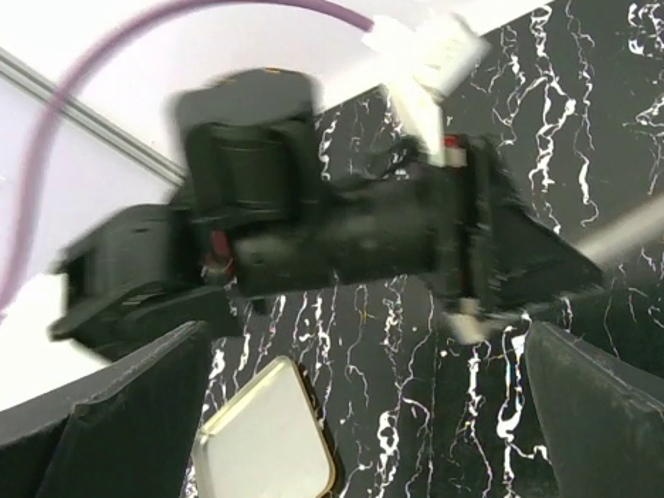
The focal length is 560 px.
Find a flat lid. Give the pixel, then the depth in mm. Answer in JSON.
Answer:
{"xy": [261, 477], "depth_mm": 633}

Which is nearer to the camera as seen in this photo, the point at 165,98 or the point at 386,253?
the point at 386,253

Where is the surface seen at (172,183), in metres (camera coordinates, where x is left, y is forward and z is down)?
(0.324, 1.166, -0.133)

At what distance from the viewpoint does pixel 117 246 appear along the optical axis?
294mm

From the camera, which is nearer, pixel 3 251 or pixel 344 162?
pixel 344 162

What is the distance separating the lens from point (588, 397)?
101mm

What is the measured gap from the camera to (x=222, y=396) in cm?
74.7

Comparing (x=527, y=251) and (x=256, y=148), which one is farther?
(x=527, y=251)

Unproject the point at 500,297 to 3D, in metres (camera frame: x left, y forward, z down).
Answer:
(-0.092, 0.297, 0.026)

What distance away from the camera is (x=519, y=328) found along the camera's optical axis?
19.96 inches

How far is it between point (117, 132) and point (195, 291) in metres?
0.898

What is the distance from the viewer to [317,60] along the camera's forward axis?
0.860 meters

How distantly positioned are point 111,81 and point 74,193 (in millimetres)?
205

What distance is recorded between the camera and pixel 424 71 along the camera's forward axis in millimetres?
280

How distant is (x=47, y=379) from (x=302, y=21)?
26.15 inches

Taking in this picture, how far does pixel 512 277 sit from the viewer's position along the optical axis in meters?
0.302

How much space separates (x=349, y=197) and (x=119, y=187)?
880 mm

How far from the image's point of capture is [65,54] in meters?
0.935
